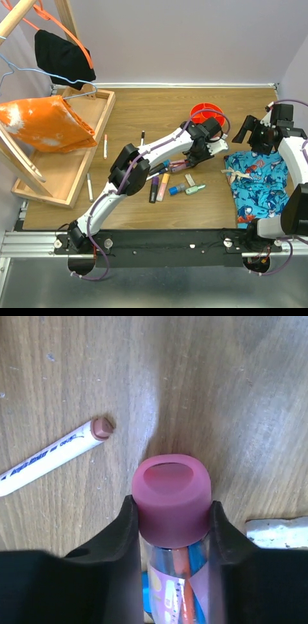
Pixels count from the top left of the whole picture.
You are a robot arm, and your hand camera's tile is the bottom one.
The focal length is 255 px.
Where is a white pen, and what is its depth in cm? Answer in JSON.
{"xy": [47, 458], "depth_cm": 14.6}
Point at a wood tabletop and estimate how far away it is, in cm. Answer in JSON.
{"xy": [274, 391], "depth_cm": 12.8}
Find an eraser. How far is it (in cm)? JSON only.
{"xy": [290, 532], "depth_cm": 16.2}
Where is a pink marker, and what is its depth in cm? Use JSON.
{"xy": [171, 494], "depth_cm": 11.9}
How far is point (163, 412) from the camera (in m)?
0.137
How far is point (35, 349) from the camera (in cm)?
12.4
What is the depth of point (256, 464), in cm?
15.1
